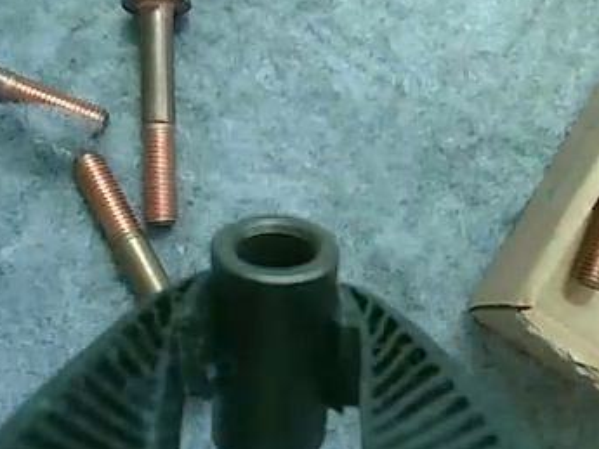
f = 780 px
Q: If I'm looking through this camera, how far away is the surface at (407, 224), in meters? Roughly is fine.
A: 0.23 meters
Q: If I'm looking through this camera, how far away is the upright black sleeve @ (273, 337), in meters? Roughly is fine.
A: 0.11 meters
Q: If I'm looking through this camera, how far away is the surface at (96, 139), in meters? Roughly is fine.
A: 0.23 meters
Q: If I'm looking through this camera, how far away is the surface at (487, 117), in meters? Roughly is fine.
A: 0.24 meters
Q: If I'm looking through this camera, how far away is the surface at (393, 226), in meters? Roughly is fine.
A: 0.23 meters
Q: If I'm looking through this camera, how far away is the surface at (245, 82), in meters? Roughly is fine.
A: 0.24 meters
